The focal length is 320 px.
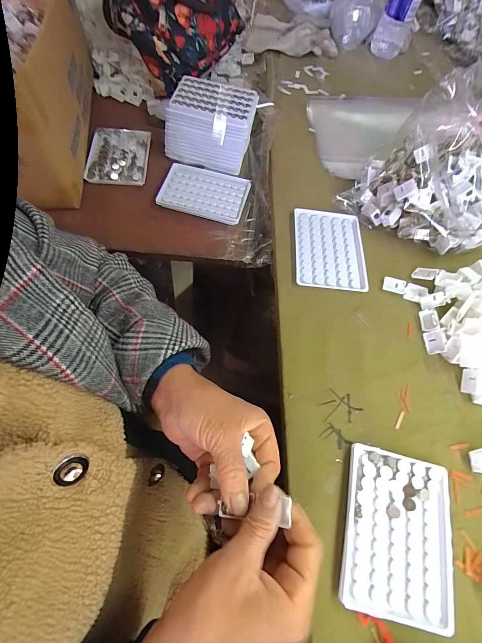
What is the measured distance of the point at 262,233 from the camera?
0.495m

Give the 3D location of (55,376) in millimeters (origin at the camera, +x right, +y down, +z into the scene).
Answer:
(-131, 39, 228)

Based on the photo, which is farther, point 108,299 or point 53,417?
point 108,299

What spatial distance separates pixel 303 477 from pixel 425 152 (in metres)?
0.443

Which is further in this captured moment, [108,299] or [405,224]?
[405,224]

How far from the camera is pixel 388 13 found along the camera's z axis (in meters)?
0.647

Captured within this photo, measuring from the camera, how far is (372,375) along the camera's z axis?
36.5 cm

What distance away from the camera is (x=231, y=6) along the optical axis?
61.2cm

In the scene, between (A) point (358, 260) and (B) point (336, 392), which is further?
(A) point (358, 260)

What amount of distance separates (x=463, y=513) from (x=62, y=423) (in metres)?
0.373

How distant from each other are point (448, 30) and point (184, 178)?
0.716 meters

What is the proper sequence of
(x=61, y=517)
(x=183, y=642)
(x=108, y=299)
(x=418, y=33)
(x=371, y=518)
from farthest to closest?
(x=418, y=33) → (x=108, y=299) → (x=371, y=518) → (x=61, y=517) → (x=183, y=642)

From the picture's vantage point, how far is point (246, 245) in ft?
1.601

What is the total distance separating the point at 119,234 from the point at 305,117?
391mm

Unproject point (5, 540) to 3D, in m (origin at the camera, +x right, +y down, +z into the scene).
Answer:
(-0.138, 0.128, 0.189)

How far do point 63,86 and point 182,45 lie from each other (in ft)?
0.793

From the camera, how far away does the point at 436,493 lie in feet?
1.012

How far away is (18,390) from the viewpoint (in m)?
0.203

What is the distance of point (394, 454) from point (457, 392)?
4.69 inches

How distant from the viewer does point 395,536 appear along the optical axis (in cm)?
29.5

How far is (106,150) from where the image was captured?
0.535 metres

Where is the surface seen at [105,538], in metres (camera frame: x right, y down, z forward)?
(-0.094, 0.151, 0.225)

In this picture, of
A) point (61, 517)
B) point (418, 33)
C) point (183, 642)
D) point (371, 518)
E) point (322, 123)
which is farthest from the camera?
point (418, 33)
